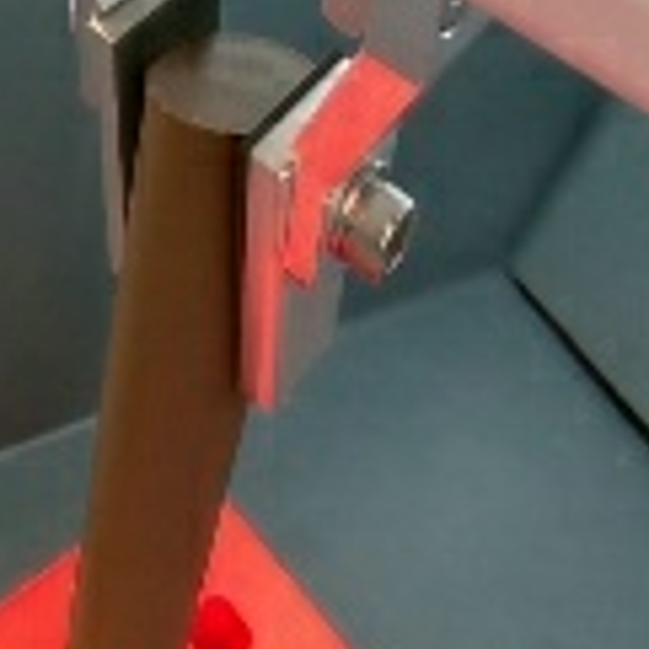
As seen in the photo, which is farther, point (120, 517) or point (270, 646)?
point (270, 646)

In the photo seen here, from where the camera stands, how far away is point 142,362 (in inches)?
5.38

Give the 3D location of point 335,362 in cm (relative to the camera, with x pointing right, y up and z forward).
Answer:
(0.4, -1.4, 41.9)

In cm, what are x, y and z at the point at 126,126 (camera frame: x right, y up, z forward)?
(-3.1, 2.3, 13.2)

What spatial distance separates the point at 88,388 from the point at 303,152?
0.861 feet

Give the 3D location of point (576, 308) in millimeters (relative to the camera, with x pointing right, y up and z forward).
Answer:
(127, 4, 462)

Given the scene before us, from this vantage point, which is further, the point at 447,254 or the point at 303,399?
the point at 447,254

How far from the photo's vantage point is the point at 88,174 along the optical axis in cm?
33.2

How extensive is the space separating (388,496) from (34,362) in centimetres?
16.0

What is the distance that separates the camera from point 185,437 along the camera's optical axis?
14.4 centimetres

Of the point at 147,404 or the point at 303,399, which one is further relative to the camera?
the point at 303,399

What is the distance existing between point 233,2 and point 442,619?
204 mm

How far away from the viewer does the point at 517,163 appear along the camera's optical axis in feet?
1.553

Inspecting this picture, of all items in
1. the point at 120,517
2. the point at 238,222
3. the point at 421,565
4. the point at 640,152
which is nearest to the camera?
the point at 238,222

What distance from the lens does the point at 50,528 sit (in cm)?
32.3

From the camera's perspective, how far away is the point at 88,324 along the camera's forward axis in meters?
0.350

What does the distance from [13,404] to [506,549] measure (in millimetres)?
216

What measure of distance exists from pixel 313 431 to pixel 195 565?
0.227 metres

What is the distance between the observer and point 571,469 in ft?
1.346

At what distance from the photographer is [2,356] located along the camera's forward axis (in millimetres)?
330

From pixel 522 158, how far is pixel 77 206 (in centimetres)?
24.6

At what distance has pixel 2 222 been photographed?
1.035 feet

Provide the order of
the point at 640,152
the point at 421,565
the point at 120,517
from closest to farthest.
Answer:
the point at 120,517, the point at 421,565, the point at 640,152
